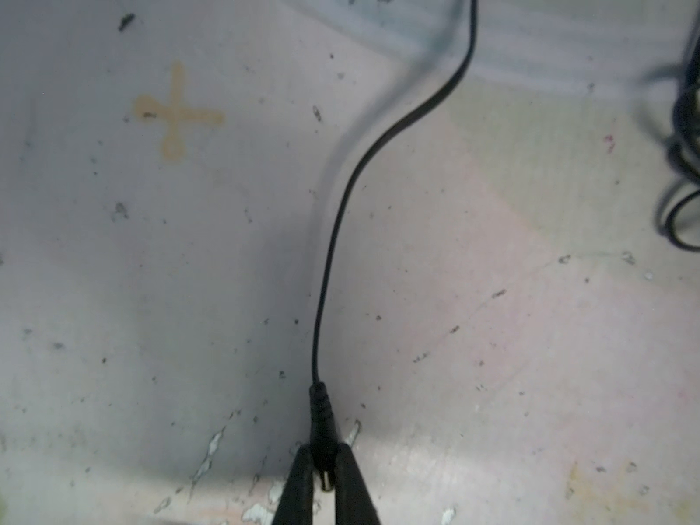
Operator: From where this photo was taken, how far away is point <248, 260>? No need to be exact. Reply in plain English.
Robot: The camera is 3 inches from point <248, 260>.
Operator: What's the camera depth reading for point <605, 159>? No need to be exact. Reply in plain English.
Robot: Somewhere near 4 inches.
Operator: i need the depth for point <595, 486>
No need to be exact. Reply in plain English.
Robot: Estimated at 4 inches.
